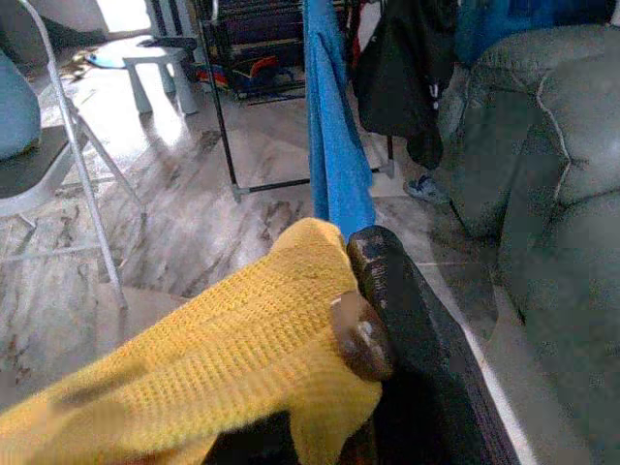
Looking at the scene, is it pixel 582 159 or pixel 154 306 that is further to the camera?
pixel 154 306

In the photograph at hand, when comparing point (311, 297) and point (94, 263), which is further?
point (94, 263)

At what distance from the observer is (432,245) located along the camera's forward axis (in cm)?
114.9

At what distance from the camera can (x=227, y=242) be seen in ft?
4.050

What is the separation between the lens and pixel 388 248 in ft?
0.247

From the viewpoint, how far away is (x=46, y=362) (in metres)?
0.989

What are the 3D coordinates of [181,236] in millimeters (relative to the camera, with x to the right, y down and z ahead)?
(-413, 27, 1273)

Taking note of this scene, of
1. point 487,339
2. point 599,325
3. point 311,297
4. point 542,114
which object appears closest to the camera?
point 311,297

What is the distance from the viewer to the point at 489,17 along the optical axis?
0.885m

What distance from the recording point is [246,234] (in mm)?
1251

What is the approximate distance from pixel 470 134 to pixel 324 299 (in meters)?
1.050

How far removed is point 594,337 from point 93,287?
3.959 ft

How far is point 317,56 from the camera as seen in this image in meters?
0.709

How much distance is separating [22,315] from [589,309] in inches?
52.68

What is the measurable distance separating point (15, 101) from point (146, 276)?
0.543 meters

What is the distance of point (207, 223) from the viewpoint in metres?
1.307

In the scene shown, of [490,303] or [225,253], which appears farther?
[225,253]

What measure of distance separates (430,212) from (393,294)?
1241 mm

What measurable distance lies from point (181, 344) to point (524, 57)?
942 millimetres

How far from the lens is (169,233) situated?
1.290 metres

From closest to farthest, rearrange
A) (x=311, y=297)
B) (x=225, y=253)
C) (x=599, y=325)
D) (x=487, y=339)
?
(x=311, y=297) < (x=599, y=325) < (x=487, y=339) < (x=225, y=253)

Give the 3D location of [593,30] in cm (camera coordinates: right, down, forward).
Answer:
(58.1, -40.5, 80.4)

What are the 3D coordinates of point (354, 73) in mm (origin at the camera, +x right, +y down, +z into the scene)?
(91, -318, 804)
